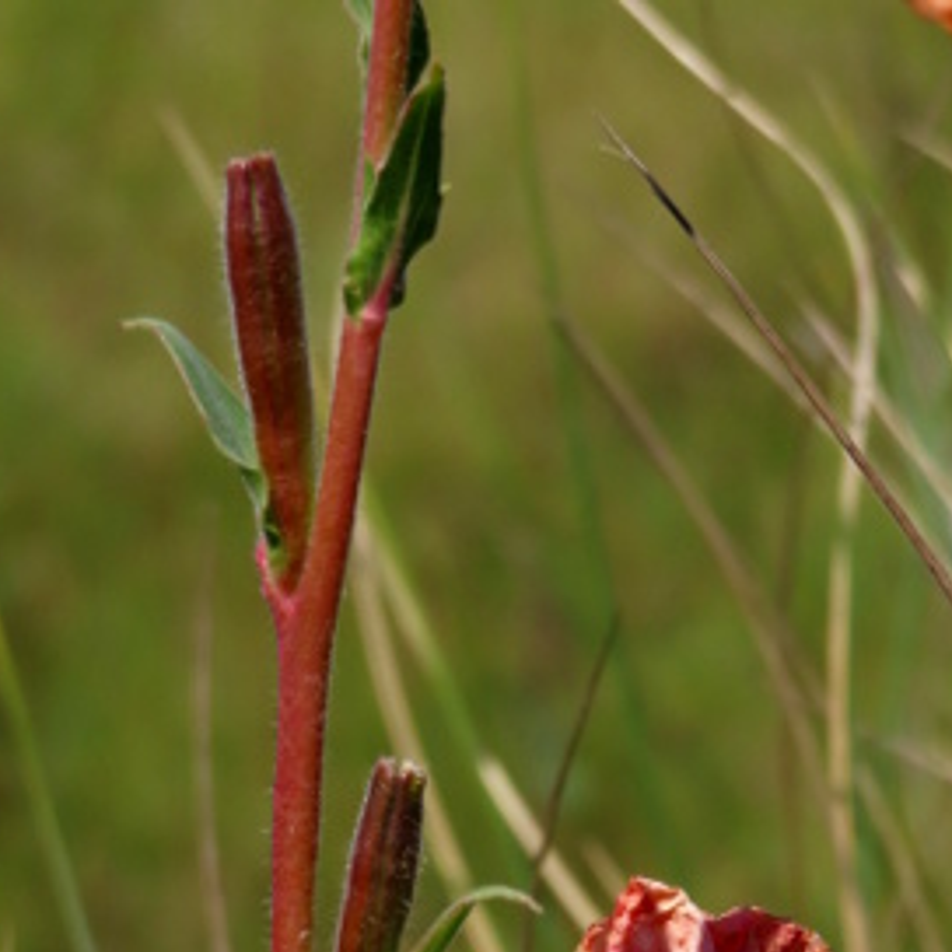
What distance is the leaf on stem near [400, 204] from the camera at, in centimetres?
Roughly 28.7 centimetres.

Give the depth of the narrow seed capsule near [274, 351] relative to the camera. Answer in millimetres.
That's 291 millimetres.

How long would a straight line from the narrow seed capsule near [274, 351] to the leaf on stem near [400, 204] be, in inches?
It's about 0.5 inches.

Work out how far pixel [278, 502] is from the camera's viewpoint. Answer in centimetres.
It's roughly 29.2 centimetres from the lens.

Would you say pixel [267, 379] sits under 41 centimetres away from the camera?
Yes

